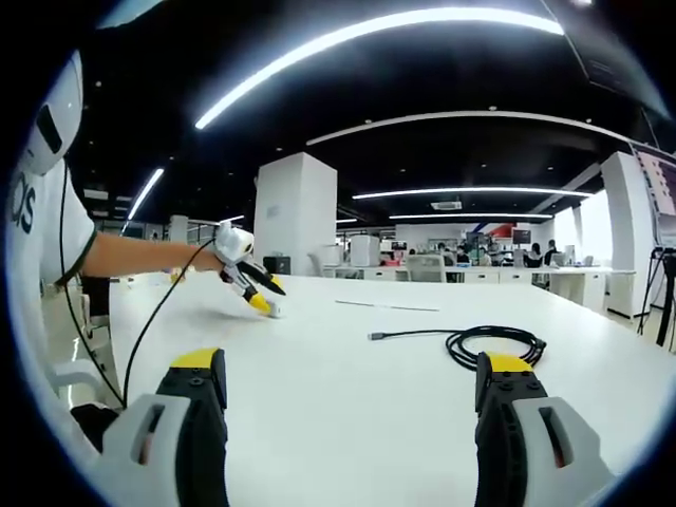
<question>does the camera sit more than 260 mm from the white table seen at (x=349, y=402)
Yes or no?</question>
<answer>no</answer>
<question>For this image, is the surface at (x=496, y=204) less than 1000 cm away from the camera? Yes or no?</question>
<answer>yes</answer>
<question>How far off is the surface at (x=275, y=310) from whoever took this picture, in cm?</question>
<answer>Maybe 45.2 cm.</answer>
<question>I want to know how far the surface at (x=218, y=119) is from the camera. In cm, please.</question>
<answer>I'd say 224.9 cm.</answer>
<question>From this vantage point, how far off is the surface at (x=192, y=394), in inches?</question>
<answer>2.3 in from the camera.</answer>
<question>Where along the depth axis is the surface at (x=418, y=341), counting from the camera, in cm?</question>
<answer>It's roughly 32.5 cm from the lens.</answer>
